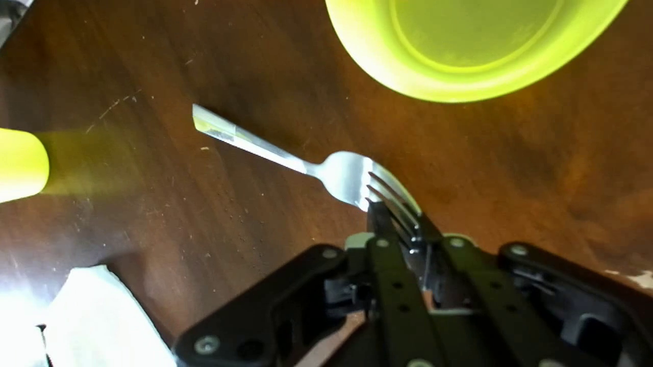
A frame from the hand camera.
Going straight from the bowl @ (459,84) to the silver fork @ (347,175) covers 6.6 cm.
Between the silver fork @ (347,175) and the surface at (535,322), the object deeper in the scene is the silver fork @ (347,175).
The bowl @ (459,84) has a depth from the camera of 16.3 cm.
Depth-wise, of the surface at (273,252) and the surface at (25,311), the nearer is the surface at (273,252).
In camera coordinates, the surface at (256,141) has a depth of 23.4 cm.
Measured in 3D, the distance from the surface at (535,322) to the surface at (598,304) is 3.0 cm.
